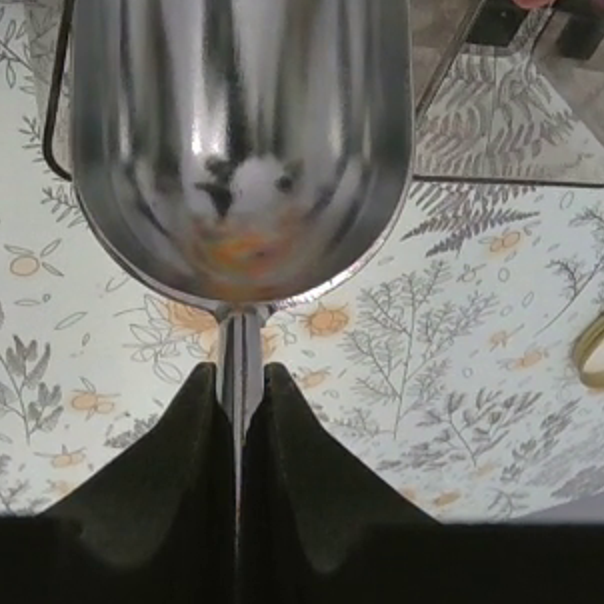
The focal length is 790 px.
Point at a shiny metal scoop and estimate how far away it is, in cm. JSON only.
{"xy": [241, 125], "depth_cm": 11.8}
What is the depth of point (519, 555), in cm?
3.3
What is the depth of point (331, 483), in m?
0.09
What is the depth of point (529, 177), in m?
0.30
